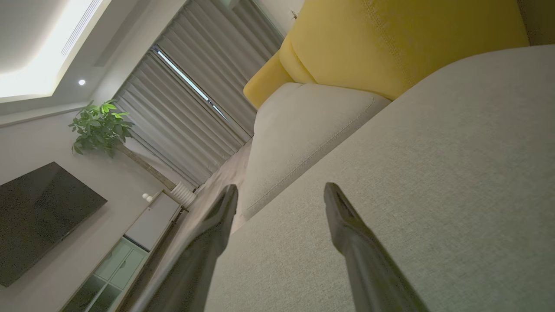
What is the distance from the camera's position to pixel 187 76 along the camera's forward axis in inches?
131.35

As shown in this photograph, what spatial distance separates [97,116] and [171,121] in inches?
40.10

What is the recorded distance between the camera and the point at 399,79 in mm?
518

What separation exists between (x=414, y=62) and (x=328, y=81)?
66.6 centimetres

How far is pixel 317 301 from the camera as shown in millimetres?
209

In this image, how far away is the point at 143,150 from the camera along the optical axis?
3.681 metres

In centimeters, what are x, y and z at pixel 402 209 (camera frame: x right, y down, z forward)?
(12.7, 3.6, 21.6)

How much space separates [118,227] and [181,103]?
206.1 cm

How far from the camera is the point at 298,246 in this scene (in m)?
0.284

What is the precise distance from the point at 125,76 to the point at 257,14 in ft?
7.210

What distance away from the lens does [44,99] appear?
263.8 cm

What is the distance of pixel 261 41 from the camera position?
3.166 meters

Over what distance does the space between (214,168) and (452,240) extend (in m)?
3.984

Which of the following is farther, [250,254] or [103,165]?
[103,165]

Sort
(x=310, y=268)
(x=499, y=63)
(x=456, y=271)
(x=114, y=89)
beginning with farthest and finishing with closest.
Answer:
(x=114, y=89)
(x=499, y=63)
(x=310, y=268)
(x=456, y=271)

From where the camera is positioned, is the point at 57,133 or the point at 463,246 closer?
the point at 463,246

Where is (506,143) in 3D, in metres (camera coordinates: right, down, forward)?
(0.211, -0.027, 0.188)

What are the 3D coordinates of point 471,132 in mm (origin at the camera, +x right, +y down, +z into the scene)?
(208, -44, 224)

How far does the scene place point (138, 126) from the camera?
358.7 centimetres

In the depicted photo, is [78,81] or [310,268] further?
[78,81]

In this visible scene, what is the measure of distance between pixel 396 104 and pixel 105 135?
3.541m

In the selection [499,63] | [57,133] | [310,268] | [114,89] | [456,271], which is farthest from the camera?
[114,89]

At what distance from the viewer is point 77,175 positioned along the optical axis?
2.492 m
